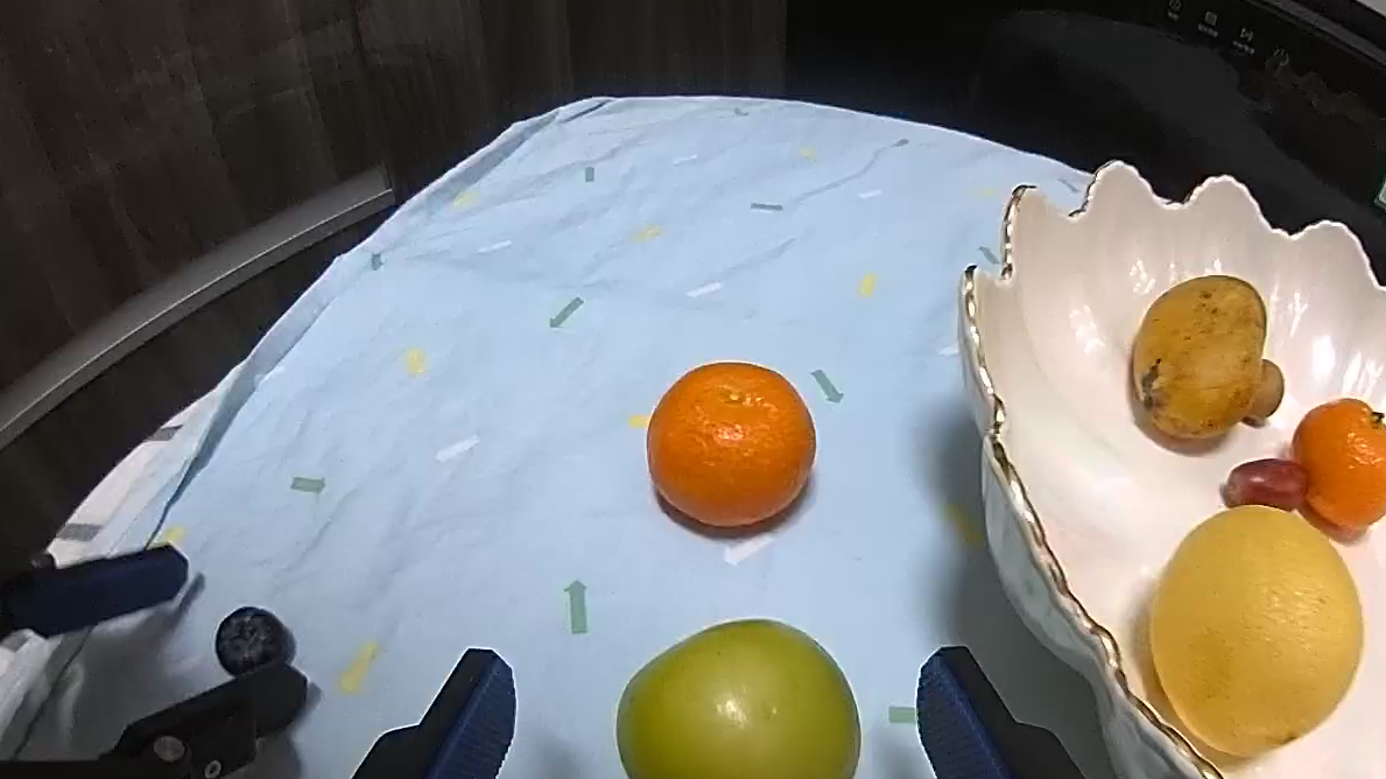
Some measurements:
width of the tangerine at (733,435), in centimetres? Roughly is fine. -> 4
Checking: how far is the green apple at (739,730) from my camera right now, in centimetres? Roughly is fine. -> 12
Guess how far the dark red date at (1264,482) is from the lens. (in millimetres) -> 180
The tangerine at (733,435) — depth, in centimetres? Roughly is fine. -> 18
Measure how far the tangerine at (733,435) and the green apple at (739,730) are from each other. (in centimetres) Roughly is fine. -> 8
